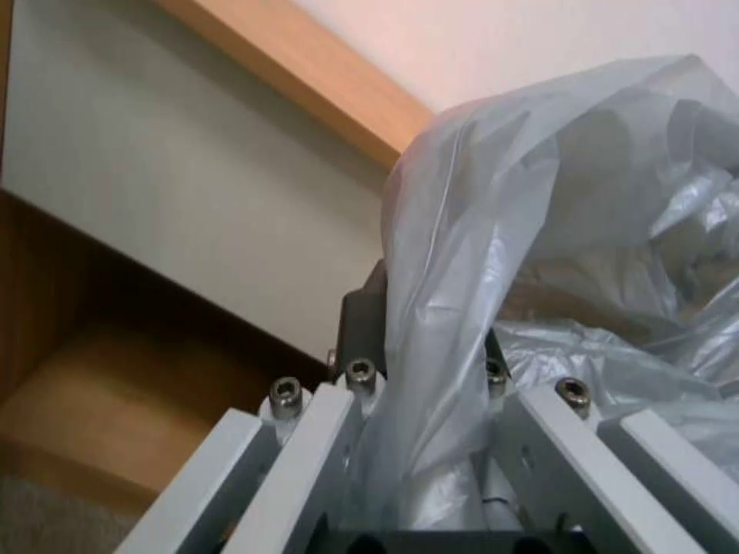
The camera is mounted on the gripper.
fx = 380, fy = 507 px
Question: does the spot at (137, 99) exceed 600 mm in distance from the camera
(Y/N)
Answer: N.

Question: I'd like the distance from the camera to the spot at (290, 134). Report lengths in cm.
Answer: About 25.3 cm.

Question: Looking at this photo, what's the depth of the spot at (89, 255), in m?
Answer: About 0.442 m.

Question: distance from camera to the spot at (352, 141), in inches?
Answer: About 9.5 in.

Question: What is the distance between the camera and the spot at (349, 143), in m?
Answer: About 0.254 m.

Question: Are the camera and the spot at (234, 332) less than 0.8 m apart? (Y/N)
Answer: Y.

